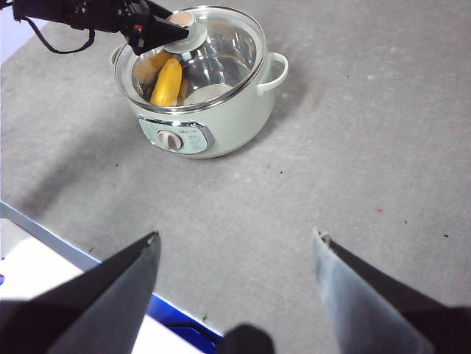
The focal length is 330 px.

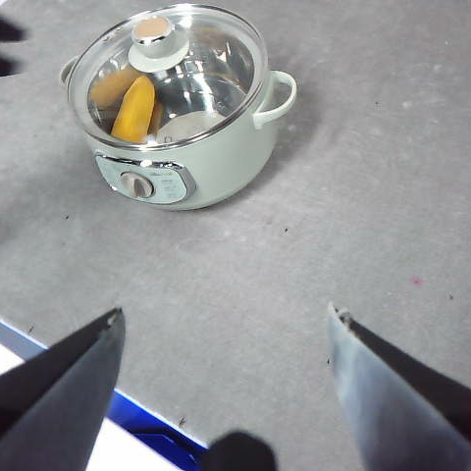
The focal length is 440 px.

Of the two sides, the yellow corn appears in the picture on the left.
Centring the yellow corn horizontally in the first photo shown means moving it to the right.
